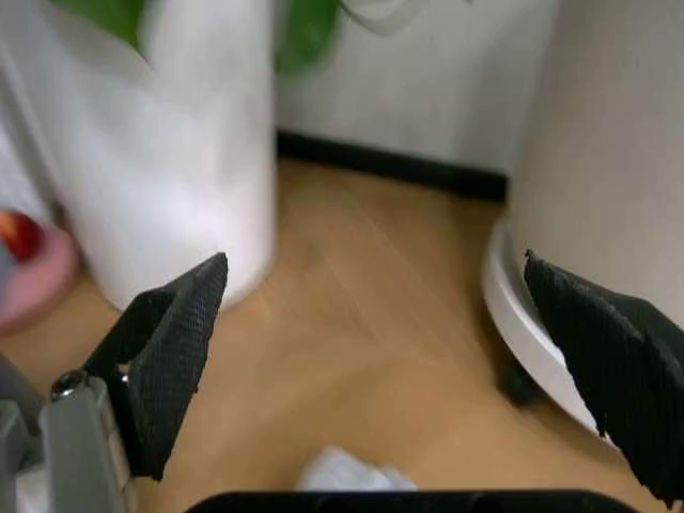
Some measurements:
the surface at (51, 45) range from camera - 37.3cm.
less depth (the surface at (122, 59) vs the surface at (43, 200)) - The surface at (122, 59).
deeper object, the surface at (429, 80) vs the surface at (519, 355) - The surface at (429, 80).
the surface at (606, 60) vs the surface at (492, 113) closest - The surface at (606, 60).
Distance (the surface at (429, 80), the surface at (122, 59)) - 63.2cm.
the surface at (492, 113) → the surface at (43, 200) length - 94.9cm.
